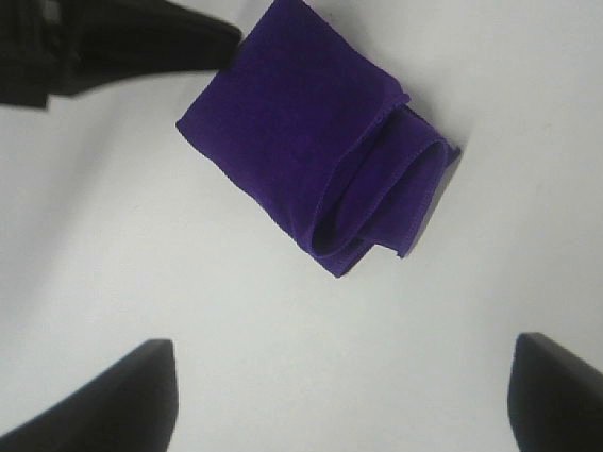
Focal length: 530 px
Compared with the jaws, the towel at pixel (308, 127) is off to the left.
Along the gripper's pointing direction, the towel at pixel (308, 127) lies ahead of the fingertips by 0.247m.
